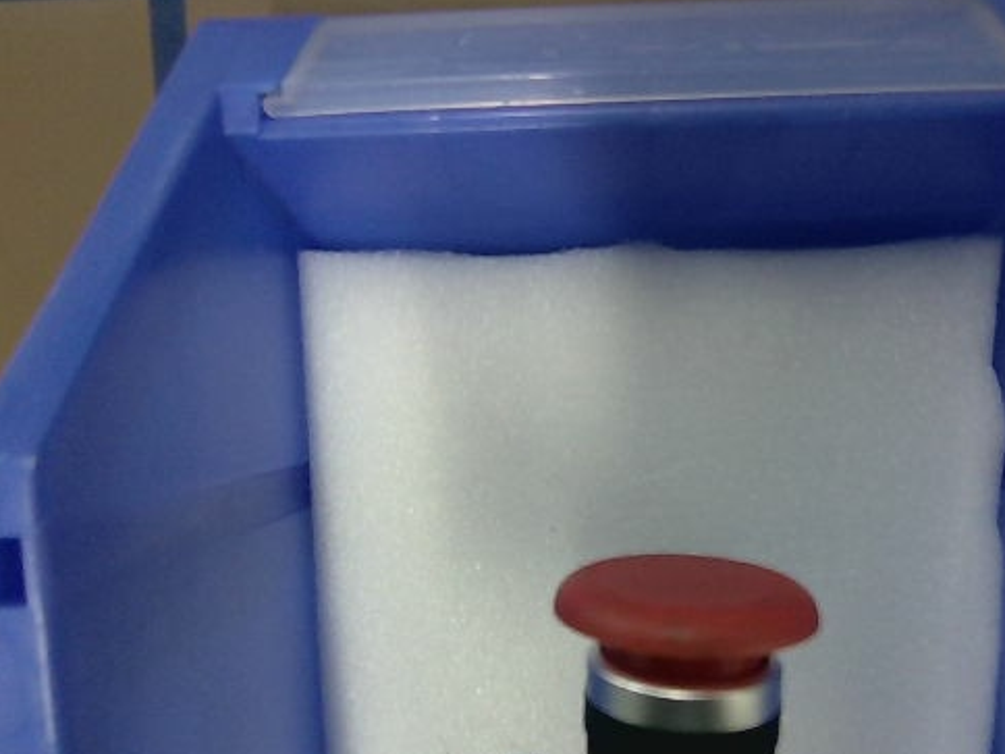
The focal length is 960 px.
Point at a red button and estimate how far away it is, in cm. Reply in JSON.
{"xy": [671, 620], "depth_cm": 12.9}
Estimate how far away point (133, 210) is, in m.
0.171
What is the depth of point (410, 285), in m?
0.236
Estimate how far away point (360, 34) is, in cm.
21.0
